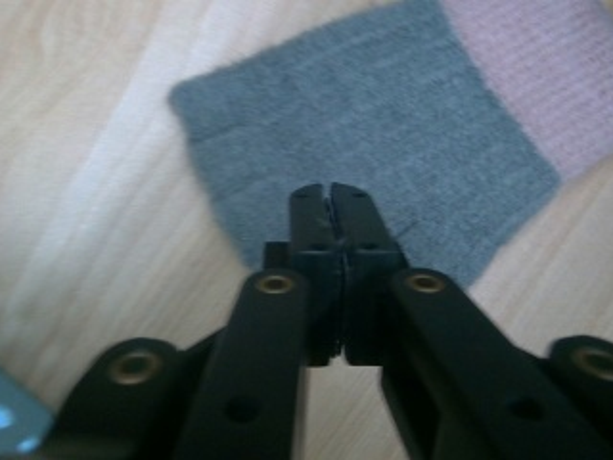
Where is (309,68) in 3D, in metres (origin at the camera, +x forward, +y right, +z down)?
(0.148, 0.001, -0.058)

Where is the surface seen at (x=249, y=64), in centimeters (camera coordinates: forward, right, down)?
(15.2, -2.1, -6.1)

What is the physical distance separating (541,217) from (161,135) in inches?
5.56

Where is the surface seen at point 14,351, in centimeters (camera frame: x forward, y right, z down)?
(13.4, -9.7, 4.0)

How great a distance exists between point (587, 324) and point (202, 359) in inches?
5.77

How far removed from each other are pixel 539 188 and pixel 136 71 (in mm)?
151

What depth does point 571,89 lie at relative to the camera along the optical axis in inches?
6.13

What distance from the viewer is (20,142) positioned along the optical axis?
142 mm

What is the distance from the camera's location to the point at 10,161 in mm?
141

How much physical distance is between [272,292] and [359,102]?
91 millimetres

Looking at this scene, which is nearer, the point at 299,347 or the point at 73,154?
the point at 299,347

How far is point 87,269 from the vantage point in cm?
13.9

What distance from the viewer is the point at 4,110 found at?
0.468 feet

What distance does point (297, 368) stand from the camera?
5.7cm

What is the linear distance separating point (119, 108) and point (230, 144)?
1.65 inches

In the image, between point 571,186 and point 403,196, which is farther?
point 571,186

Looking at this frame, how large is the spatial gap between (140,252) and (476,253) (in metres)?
0.114

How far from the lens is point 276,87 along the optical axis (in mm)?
147

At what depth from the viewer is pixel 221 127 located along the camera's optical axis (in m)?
0.148

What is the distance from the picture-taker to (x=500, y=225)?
142 millimetres

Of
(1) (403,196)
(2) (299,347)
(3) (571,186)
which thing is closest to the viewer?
(2) (299,347)

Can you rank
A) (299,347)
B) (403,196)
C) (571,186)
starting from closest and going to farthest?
(299,347), (403,196), (571,186)
